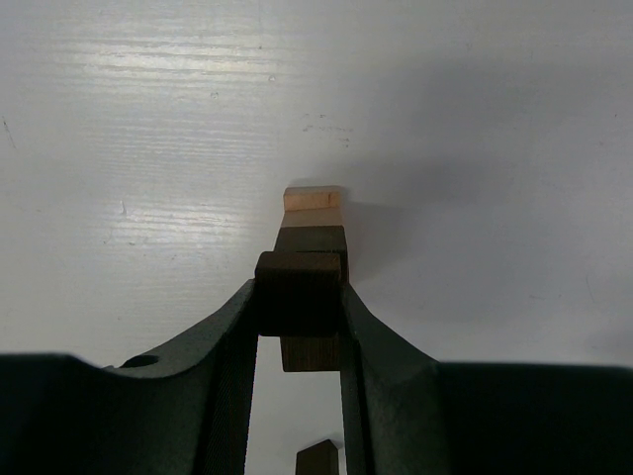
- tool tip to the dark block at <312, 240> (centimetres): 2.5
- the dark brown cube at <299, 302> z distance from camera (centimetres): 14.1
